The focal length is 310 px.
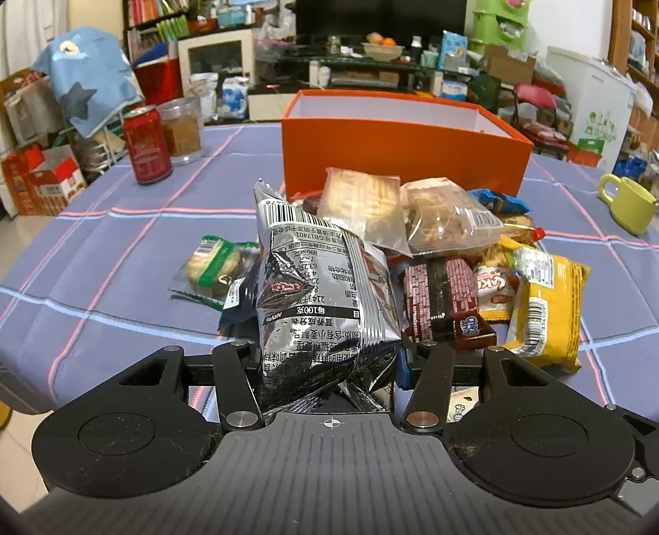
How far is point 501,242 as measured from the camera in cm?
22.8

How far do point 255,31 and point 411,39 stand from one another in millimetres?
904

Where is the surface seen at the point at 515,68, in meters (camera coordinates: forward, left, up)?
(1.317, -1.043, 1.107)

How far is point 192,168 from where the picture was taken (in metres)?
0.432

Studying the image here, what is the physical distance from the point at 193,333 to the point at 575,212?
0.524 metres

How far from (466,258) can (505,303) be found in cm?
5.3

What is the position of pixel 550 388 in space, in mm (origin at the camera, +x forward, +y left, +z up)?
(62, -57, -35)

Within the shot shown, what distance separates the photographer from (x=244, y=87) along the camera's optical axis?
58.60 inches

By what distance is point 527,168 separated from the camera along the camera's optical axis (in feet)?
1.576

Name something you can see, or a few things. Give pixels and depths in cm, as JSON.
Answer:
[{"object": "silver foil packet", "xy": [325, 296], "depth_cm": 11.7}, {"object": "orange box", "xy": [396, 143], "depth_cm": 29.8}]

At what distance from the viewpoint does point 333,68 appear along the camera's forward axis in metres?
1.488

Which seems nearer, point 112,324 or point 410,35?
point 112,324

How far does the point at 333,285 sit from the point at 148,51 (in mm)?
2252

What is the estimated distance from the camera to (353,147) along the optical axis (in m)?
0.302

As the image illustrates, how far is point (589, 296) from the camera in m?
0.240

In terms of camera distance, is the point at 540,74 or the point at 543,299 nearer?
the point at 543,299

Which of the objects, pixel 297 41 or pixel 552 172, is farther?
pixel 297 41

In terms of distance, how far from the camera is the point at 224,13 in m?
1.244
